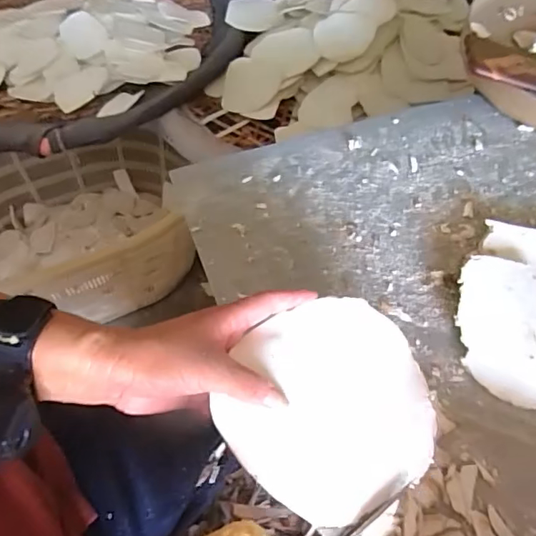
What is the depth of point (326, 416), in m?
0.34
